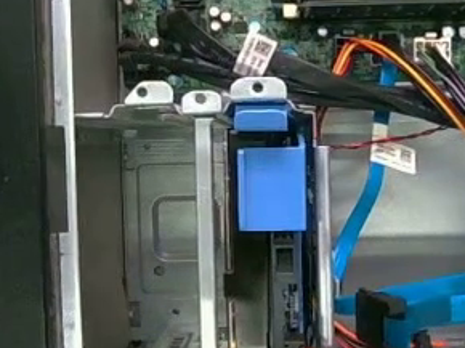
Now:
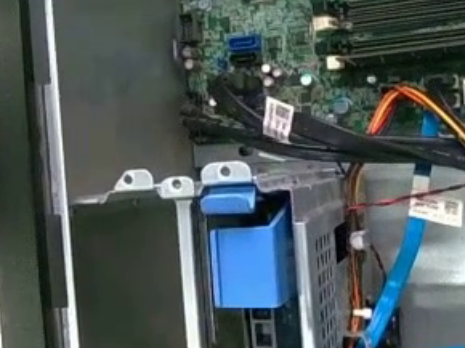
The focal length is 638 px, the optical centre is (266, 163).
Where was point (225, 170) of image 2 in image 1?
[257, 86]
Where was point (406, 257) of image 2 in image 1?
[365, 203]
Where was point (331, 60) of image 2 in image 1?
[288, 7]
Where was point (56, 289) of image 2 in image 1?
[55, 211]
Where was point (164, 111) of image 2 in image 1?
[103, 46]
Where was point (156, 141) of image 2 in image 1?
[101, 76]
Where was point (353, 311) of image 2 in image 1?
hidden
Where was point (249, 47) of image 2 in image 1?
out of view
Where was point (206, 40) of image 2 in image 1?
out of view
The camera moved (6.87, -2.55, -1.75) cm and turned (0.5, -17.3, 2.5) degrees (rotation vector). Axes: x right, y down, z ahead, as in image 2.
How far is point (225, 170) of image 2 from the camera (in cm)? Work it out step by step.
Match in image 1: (257, 86)
Lens distortion: small
Without the rotation = (257, 86) rotated by (-0.5, 17.3, -2.5) degrees = (451, 85)
Disparity in x = 451 - 225 = 226 px
Pixels from centre = 451 - 266 = 185 px
Depth = (focal length · move right - pixels from centre · move ahead) / disparity = (638 · 6.87 - 185 · (-1.75)) / 226 = (4383.06 - (-323.75)) / 226 = 4706.81 / 226 = 20.8 cm
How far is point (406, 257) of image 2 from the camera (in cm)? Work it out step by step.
Match in image 1: (365, 203)
Lens distortion: small
Without the rotation = (365, 203) rotated by (-0.5, 17.3, -2.5) degrees = (581, 204)
Disparity in x = 581 - 406 = 175 px
Pixels from centre = 581 - 266 = 315 px
Depth = (focal length · move right - pixels from centre · move ahead) / disparity = (638 · 6.87 - 315 · (-1.75)) / 175 = (4383.06 - (-551.25)) / 175 = 4934.31 / 175 = 28.2 cm
